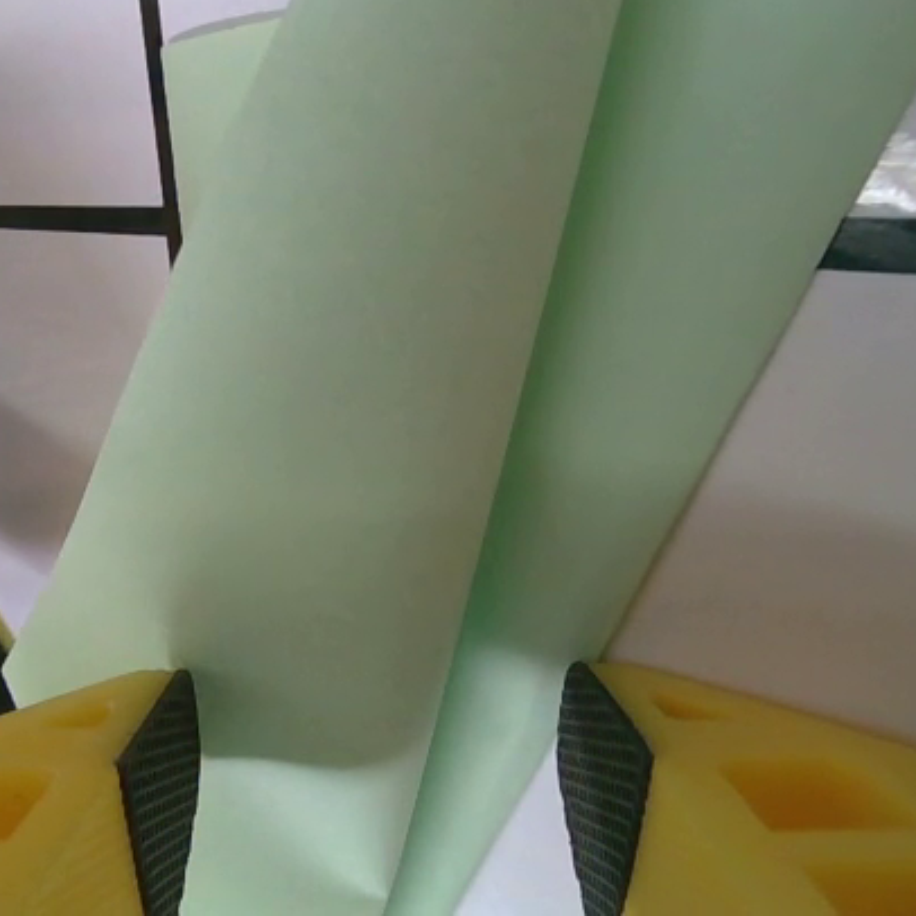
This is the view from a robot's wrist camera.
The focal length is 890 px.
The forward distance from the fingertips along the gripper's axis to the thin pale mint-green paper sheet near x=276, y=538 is 1 cm.
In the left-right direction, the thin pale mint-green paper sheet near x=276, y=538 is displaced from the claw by 1 cm left.
